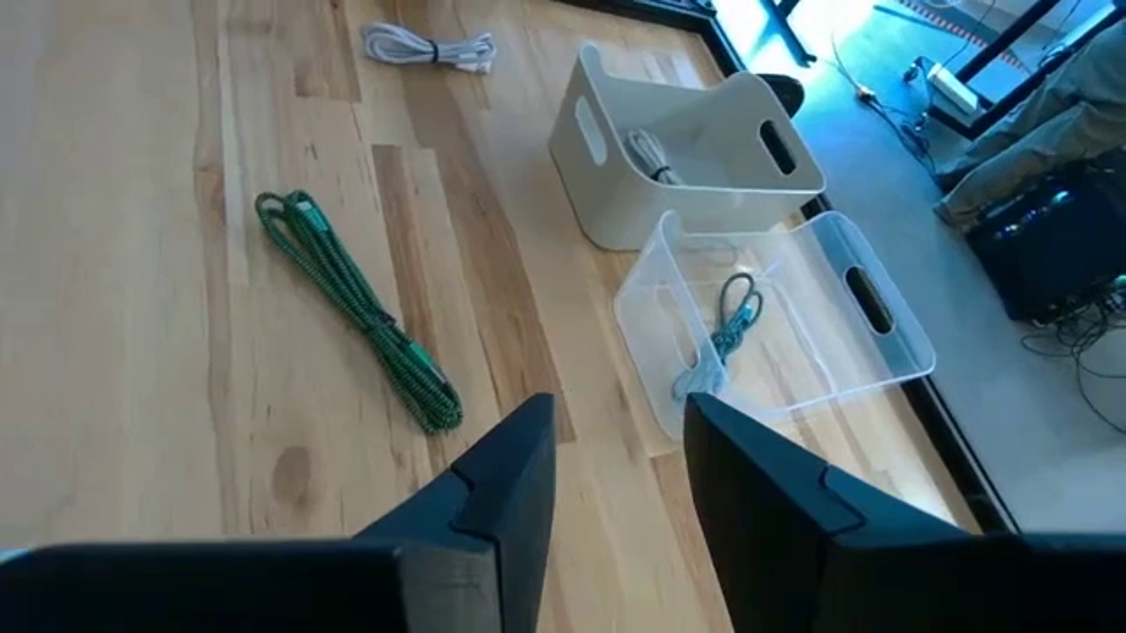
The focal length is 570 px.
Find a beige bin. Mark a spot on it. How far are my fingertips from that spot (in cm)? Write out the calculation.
Where the fingertips would meet: at (628, 416), depth: about 10.9 cm
Beige bin: at (736, 152), depth: about 52.9 cm
Forward = object depth - fingertip depth = 52.9 - 10.9 = 42.0 cm
Right of the fingertips: about 14.0 cm
Down from the fingertips: about -17.3 cm
Total distance = sqrt(forward^2 + right^2 + down^2) = sqrt(42.0^2 + 14.0^2 + (-17.3)^2) = 47.5 cm
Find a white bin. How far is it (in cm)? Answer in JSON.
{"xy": [834, 343], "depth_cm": 48.4}
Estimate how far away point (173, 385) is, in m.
0.271
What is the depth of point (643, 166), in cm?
49.6
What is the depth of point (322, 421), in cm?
29.1
